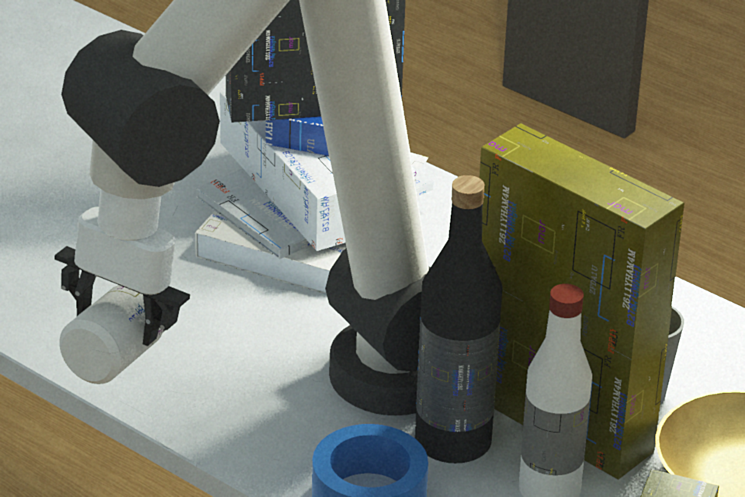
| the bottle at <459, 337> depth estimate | 2.30 meters |
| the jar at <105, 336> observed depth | 2.20 meters |
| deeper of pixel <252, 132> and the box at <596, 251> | pixel <252, 132> |
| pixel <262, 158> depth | 2.66 meters |
